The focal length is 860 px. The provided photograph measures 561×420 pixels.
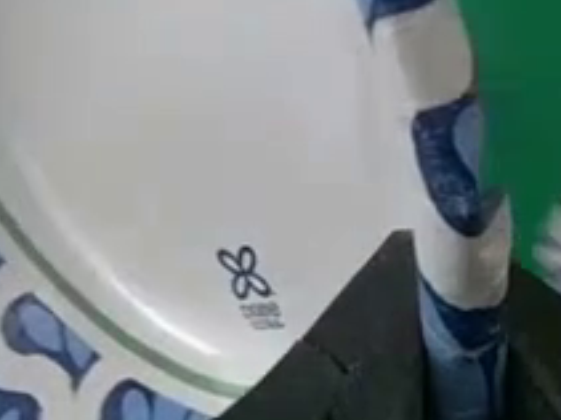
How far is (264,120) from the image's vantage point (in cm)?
14.3

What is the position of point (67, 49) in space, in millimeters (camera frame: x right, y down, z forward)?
(-40, -31, 165)

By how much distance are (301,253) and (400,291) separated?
0.060 m

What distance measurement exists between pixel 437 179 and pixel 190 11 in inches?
3.38

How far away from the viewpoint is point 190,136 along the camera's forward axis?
0.154 m

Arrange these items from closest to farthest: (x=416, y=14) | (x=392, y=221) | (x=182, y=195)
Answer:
(x=416, y=14) → (x=392, y=221) → (x=182, y=195)

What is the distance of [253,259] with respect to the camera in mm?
154

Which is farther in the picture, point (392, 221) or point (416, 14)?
point (392, 221)

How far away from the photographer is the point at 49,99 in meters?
0.172

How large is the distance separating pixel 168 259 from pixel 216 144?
2.9cm

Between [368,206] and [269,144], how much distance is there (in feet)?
0.068

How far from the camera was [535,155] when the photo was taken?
481 mm

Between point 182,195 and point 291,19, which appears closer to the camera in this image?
point 291,19

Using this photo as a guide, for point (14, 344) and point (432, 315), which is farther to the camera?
point (14, 344)

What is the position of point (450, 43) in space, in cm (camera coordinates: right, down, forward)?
(1.4, -1.3, 6.7)

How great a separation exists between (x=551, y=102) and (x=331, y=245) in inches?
15.25

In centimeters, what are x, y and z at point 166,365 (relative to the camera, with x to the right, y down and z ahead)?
(-2.2, 3.0, 17.3)

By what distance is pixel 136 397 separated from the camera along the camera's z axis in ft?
0.564

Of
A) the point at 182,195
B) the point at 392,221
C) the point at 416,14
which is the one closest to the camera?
the point at 416,14

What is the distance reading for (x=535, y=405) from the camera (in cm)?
6.8

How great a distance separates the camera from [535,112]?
49.3 centimetres

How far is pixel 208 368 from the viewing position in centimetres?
16.9

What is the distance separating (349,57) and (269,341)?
2.23 inches
